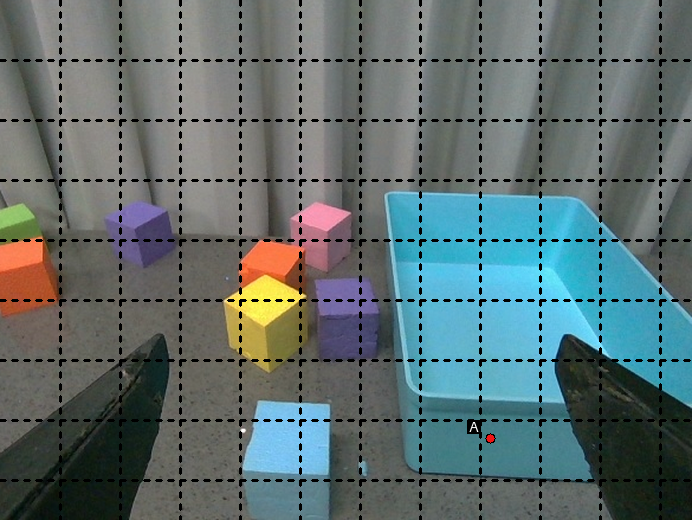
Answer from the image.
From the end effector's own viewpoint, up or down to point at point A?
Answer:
Down
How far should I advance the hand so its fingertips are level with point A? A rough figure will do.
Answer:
6 in
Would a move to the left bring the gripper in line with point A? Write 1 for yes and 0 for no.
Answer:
0
